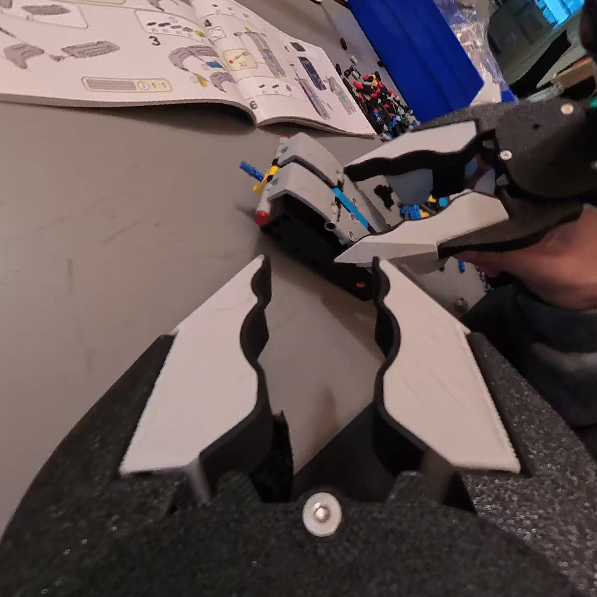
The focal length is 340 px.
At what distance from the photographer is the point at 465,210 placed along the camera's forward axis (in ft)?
0.613

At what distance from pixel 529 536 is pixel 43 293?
0.176 meters

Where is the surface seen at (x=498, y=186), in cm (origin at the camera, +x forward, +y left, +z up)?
(18.5, -11.5, 6.4)

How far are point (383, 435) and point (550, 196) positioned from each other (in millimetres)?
169

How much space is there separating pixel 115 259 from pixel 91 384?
59 mm

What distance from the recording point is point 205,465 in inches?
2.56

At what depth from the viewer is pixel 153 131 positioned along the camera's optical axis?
0.711 feet

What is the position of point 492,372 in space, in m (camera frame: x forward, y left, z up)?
(0.078, -0.046, -0.017)

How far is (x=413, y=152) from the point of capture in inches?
8.46

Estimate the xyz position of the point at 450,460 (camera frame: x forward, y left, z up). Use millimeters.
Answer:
(61, -28, -30)

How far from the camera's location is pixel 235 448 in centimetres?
6.9

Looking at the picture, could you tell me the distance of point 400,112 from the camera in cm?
46.0

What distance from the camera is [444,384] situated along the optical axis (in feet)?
0.248

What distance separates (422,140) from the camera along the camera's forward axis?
21.6cm

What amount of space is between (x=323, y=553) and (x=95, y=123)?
228mm

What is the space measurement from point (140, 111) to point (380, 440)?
23.3 centimetres

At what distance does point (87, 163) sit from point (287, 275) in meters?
0.124

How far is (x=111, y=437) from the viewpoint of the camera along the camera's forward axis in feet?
0.230
